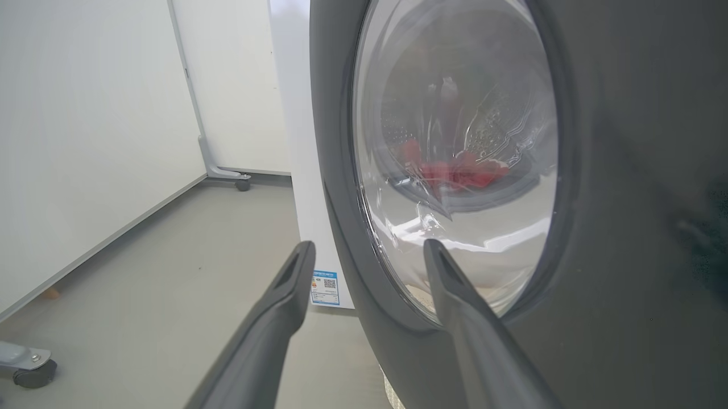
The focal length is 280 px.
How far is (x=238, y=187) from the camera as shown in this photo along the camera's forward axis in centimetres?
99.8

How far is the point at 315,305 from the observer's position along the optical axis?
645 millimetres

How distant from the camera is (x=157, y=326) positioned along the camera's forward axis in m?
0.513

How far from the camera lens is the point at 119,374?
0.431 meters

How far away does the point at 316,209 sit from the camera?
496 millimetres

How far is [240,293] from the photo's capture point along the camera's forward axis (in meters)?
0.626
